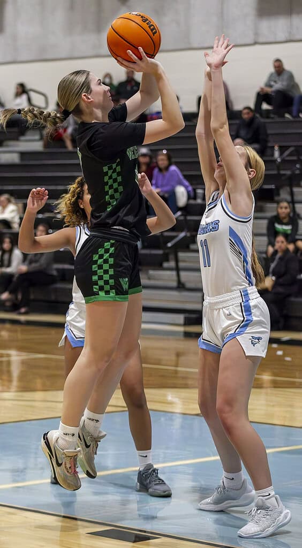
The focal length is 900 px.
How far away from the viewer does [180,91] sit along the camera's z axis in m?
18.9

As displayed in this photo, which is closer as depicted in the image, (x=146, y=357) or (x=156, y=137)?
(x=156, y=137)

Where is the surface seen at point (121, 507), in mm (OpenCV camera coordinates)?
(-134, 1072, 4121)

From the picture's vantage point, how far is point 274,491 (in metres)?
4.36

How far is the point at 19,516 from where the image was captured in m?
3.91

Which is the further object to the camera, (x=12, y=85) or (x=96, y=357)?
(x=12, y=85)

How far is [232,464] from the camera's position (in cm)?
415

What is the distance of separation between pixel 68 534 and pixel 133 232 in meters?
1.31

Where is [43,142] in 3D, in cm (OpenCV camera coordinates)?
(-230, -282, 1914)

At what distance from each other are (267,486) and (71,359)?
1.48 m

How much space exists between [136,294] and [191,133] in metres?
12.7

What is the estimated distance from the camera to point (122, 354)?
13.5ft

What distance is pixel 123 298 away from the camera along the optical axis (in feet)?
12.8

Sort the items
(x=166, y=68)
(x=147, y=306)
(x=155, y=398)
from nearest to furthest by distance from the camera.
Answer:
(x=155, y=398) < (x=147, y=306) < (x=166, y=68)

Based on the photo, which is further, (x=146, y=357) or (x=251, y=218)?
(x=146, y=357)

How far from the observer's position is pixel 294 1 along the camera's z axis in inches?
682

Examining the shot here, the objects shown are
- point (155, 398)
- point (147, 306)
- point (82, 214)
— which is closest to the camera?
point (82, 214)

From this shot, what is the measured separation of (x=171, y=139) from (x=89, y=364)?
13071 mm

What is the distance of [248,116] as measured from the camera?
46.7 ft

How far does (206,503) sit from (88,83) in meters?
1.98

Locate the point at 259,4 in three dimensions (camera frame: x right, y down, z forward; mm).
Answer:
(2127, -5299, 17578)

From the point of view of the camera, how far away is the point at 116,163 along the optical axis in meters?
3.92

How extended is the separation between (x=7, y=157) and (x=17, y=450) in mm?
14172
